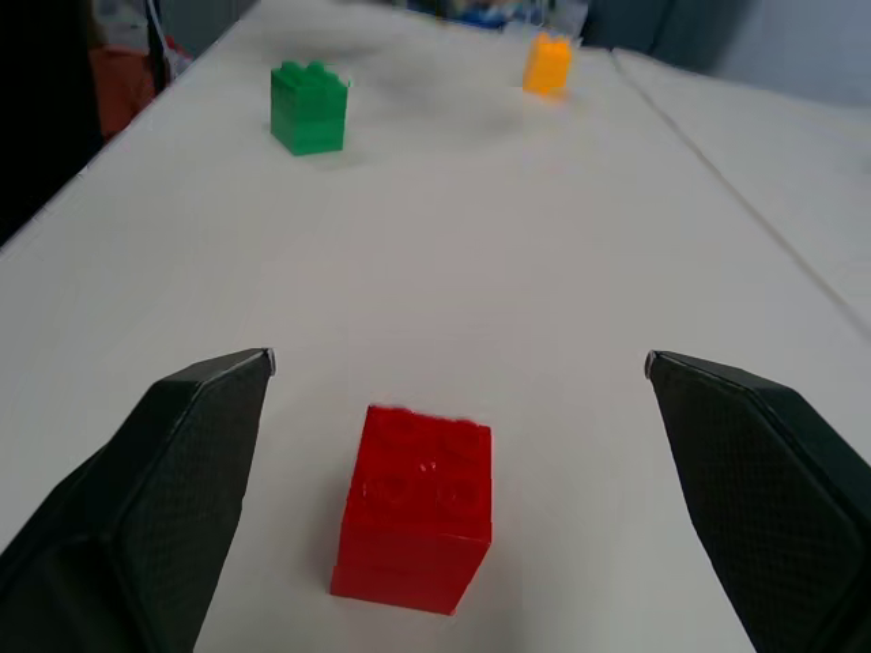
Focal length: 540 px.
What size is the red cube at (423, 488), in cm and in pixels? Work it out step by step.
Real size ~ 4.7 cm
Edges: (403, 606), (436, 417)
Size in the image = sqrt((436 - 403)**2 + (606 - 417)**2) = 192 px
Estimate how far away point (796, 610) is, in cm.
6.2
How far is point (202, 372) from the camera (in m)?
0.080
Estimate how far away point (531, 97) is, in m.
0.465
